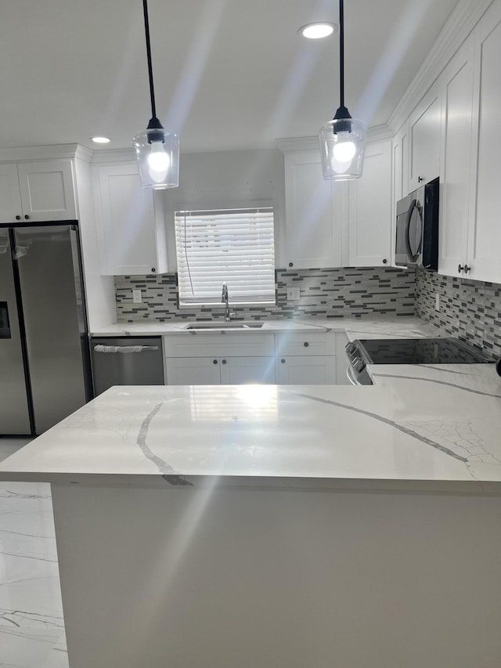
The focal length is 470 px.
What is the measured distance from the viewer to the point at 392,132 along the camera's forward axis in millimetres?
3242

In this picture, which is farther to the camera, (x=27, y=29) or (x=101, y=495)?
(x=27, y=29)

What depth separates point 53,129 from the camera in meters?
3.06

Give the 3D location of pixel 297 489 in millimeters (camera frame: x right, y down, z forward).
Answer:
(117, 390, 1176)

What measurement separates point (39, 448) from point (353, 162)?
122 centimetres

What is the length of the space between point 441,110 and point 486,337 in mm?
1086

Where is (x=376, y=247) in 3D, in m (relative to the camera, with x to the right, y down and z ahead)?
(0.95, -0.65, 3.54)

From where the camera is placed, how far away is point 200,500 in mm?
1216

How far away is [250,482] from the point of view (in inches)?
42.2

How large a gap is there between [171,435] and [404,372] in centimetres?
110

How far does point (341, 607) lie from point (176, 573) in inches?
17.2

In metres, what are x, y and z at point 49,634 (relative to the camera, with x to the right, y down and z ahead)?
(-0.79, 1.19, 1.85)

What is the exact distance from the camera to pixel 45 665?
1.69m

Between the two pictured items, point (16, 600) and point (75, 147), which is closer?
point (16, 600)

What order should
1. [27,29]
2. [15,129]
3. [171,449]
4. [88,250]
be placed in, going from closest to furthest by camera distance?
[171,449], [27,29], [15,129], [88,250]

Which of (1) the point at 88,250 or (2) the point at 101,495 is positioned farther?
(1) the point at 88,250

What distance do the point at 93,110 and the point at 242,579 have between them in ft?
8.57

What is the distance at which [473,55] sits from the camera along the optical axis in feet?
5.66

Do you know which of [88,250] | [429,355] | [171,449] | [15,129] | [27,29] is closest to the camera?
[171,449]

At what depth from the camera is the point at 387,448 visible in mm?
1191

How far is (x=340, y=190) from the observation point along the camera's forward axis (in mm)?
3578

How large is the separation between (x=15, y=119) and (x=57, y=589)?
2.61m

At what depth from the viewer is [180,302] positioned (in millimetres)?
4176
